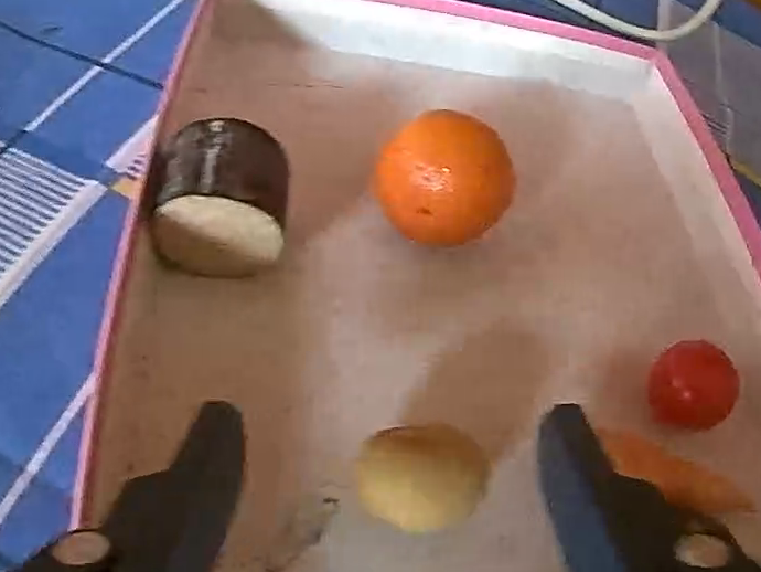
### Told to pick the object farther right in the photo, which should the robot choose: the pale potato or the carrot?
the carrot

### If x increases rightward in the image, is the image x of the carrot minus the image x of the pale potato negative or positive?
positive

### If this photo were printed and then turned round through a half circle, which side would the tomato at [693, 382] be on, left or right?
left

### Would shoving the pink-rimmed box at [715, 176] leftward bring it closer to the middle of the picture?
yes

